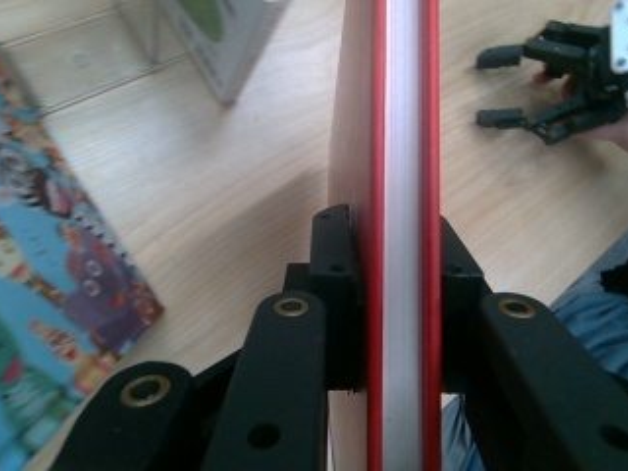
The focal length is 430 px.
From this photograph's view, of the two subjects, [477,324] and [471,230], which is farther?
[471,230]

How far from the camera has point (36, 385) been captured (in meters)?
0.16

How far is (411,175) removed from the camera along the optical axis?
0.08 m

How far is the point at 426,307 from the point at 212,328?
25.3 cm

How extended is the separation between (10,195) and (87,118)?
0.321ft

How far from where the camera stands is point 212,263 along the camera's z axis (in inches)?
12.06

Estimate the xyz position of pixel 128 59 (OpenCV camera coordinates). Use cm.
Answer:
(-12.6, -12.0, 29.6)

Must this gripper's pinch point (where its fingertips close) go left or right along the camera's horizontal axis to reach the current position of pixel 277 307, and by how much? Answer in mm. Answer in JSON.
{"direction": "left", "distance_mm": 22}

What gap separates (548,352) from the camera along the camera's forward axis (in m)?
0.06

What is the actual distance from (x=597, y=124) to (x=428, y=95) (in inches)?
14.05

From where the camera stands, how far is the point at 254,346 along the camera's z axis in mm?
66

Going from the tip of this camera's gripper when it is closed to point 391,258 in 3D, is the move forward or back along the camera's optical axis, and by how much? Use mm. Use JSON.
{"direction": "back", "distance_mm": 37}

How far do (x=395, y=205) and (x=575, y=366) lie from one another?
0.04 metres

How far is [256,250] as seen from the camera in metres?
0.32

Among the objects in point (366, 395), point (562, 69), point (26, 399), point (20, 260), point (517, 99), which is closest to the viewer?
point (366, 395)

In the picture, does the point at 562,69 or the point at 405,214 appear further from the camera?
the point at 562,69

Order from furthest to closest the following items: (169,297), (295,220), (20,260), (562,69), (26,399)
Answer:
(562,69)
(295,220)
(169,297)
(20,260)
(26,399)

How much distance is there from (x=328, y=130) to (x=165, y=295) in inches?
6.94

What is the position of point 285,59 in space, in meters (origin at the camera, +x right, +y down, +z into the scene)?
(-0.022, -0.138, 0.336)

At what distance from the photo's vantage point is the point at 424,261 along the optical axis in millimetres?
75

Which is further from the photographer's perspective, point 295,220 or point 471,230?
point 471,230

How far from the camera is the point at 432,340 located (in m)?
0.07

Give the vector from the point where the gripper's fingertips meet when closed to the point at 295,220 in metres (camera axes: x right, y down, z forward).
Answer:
(-0.029, -0.013, 0.219)

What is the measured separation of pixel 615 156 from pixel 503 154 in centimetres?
17.1

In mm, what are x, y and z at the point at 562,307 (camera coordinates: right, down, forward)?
(271, 78, 450)

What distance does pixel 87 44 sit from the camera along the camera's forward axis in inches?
11.31

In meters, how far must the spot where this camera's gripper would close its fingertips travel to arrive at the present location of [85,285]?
0.17
